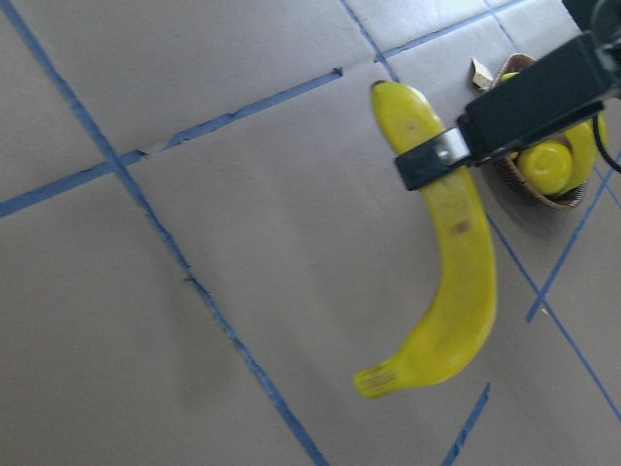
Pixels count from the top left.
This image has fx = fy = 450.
Which one's nearer, the spot at pixel <608, 439> or the spot at pixel <222, 144>? Reply in plain English.
Answer:
Between the spot at pixel <608, 439> and the spot at pixel <222, 144>, the one closer to the camera is the spot at pixel <222, 144>.
So how far is the spot at pixel <129, 327> from the spot at pixel <93, 310>? Reply in plain English.
Answer:
The direct distance between the spot at pixel <129, 327> and the spot at pixel <93, 310> works out to 2.7 centimetres.
Work out how far the spot at pixel <518, 337> is from the camera's viewpoint. Reply in plain English.
Answer:
Along the camera's viewing axis, the spot at pixel <518, 337> is 55.7 centimetres out.
